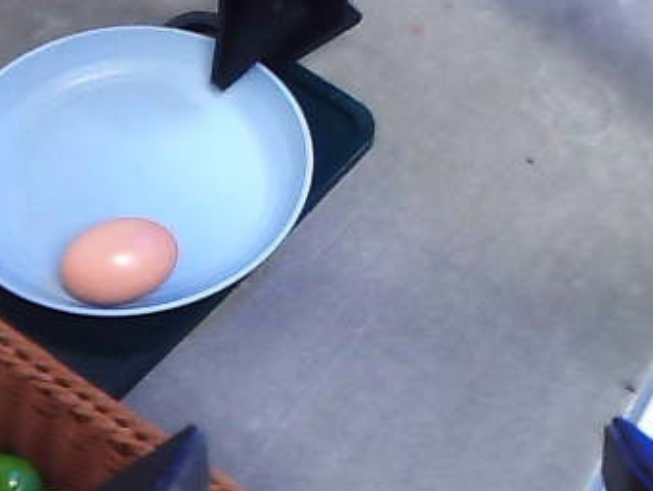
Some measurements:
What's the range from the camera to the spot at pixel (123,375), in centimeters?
Approximately 46.7 cm.

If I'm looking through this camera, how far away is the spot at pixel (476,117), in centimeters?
Approximately 58.5 cm.

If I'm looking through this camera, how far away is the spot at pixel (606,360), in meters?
Approximately 0.486 m.

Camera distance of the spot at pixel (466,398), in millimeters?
Approximately 469 mm.

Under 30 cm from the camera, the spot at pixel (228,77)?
No.

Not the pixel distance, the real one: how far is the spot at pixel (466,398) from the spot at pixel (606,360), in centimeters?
Approximately 8.7 cm.

